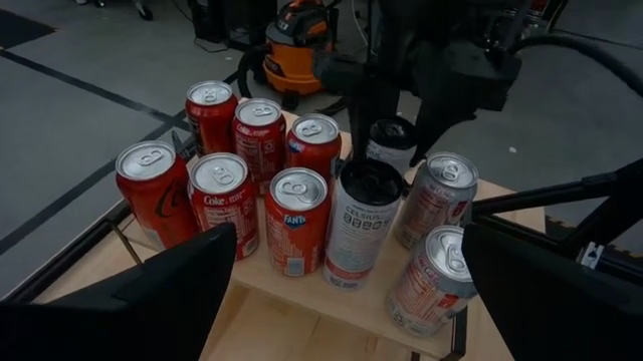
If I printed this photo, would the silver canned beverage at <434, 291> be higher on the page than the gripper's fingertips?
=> No.
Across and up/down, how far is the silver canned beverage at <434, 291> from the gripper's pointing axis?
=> 8.4 centimeters to the right, 12.5 centimeters down.
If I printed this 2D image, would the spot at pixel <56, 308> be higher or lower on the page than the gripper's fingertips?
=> Lower.
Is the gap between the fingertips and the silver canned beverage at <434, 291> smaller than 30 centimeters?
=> Yes.
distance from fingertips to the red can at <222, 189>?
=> Approximately 22.0 centimeters.
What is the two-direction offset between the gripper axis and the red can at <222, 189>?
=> 10.5 centimeters to the left, 5.3 centimeters down.
